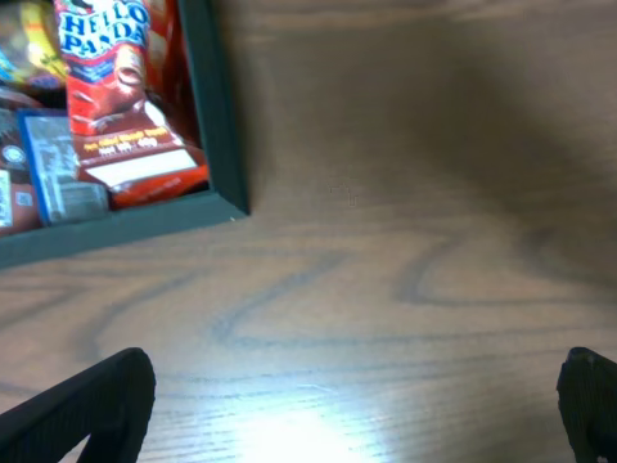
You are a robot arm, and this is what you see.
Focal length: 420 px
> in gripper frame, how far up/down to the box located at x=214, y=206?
Down: 0.024 metres.
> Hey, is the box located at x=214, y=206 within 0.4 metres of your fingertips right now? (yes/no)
Yes.
